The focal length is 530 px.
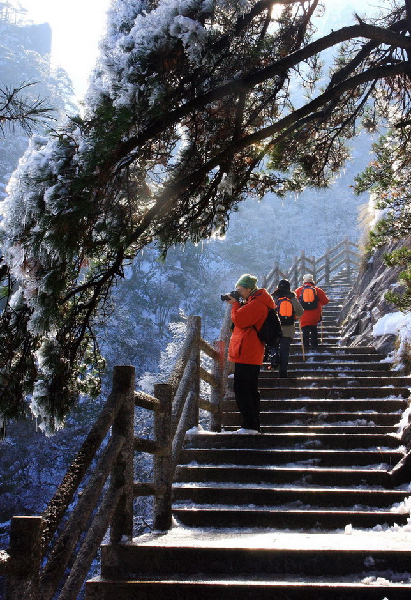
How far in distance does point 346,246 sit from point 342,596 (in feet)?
69.8

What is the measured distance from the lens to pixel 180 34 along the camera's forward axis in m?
2.78

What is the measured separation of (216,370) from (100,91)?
4354mm

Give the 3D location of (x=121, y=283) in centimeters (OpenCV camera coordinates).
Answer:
(-650, -128, 4131)

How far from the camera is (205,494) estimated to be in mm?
4395

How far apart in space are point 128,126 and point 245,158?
1603 mm

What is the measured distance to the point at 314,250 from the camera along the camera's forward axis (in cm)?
6725

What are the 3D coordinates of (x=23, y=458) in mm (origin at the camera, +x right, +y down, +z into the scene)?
(-7882, 6847, 23078)

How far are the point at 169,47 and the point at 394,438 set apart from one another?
409 cm

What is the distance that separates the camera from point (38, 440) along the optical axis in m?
24.4

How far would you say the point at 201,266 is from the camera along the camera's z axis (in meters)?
53.8

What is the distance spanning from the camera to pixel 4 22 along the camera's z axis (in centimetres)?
6066

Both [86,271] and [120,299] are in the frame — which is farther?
[120,299]

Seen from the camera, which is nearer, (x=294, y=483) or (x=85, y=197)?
(x=85, y=197)

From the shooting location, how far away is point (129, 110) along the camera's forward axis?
2.79 metres

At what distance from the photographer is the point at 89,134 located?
9.32ft

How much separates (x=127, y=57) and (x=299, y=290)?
783 centimetres

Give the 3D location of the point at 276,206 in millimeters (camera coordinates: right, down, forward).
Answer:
(9620, -12597, 72125)

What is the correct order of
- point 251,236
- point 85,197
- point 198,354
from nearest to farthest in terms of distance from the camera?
point 85,197 < point 198,354 < point 251,236

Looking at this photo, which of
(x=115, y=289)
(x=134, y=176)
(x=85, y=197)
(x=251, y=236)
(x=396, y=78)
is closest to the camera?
(x=85, y=197)

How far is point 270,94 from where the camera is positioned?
3984 millimetres

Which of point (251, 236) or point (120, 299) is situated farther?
point (251, 236)

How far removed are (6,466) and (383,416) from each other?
805 inches
